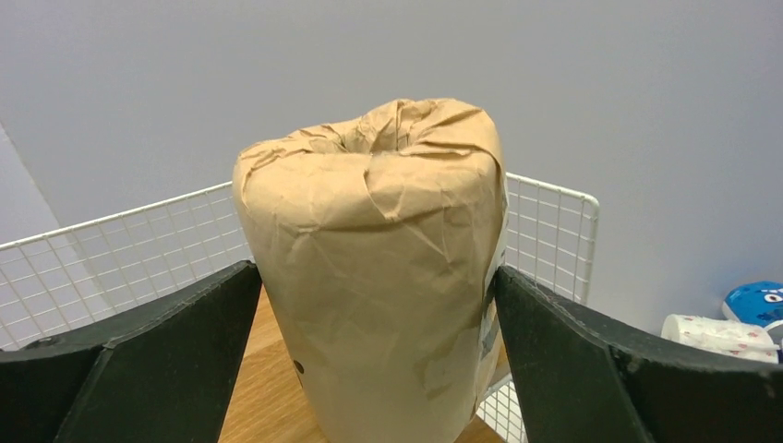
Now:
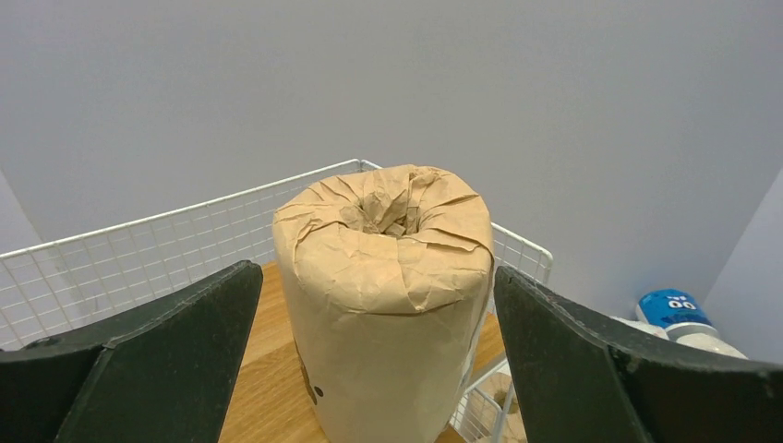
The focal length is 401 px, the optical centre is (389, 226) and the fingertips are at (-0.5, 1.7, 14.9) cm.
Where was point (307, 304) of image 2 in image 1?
[259, 237]
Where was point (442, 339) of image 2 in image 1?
[435, 269]
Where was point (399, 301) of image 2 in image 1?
[359, 205]
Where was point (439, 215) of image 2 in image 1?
[431, 133]
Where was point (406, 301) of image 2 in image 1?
[369, 204]
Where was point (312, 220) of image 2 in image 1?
[275, 151]
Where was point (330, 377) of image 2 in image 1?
[303, 342]
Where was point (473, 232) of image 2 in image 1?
[470, 138]
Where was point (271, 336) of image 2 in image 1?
[274, 328]
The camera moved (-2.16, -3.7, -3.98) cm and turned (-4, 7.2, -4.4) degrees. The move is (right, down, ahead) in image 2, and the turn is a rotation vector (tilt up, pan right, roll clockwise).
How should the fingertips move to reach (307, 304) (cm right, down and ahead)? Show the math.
In image 1: (259, 237)
Lens distortion: small
Without the rotation = (259, 237) rotated by (4, -7.2, 4.4) degrees = (201, 196)
Parallax in y = 196 - 304 = -108 px
Pixels from centre = 196 - 226 = -30 px
Depth = (focal length * move down - pixels from centre * move ahead) / parallax = (401 * (-3.7) - (-30) * (-3.98)) / (-108) = (-1483.7 - 119.4) / (-108) = -1603.1 / (-108) = 14.8 cm
Right of the camera = (x - centre x) * depth / focal length = (307 - 389) * 14.8 / 401 = -3.0 cm
Down from the camera = (y - centre y) * depth / focal length = (304 - 226) * 14.8 / 401 = 2.9 cm
From the fingertips = (right, down, depth) - fingertips = (-3.0, 2.9, 14.8) - (-0.5, 1.7, 14.9) = (-2.5, 1.2, -0.1) cm
Would closing now pinch that exact spot? maybe
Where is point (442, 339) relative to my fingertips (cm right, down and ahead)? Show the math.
In image 1: (435, 269)
Lens distortion: small
Without the rotation = (435, 269) rotated by (4, -7.2, 4.4) degrees = (382, 242)
Parallax in y = 242 - 339 = -97 px
Pixels from centre = 242 - 226 = 16 px
Depth = (focal length * move down - pixels from centre * move ahead) / parallax = (401 * (-3.7) - 16 * (-3.98)) / (-97) = (-1483.7 - (-63.68)) / (-97) = -1420.02 / (-97) = 14.6 cm
Right of the camera = (x - centre x) * depth / focal length = (442 - 389) * 14.6 / 401 = 1.9 cm
Down from the camera = (y - centre y) * depth / focal length = (339 - 226) * 14.6 / 401 = 4.1 cm
From the fingertips = (right, down, depth) - fingertips = (1.9, 4.1, 14.6) - (-0.5, 1.7, 14.9) = (2.4, 2.4, -0.3) cm
Would closing now pinch that exact spot? maybe
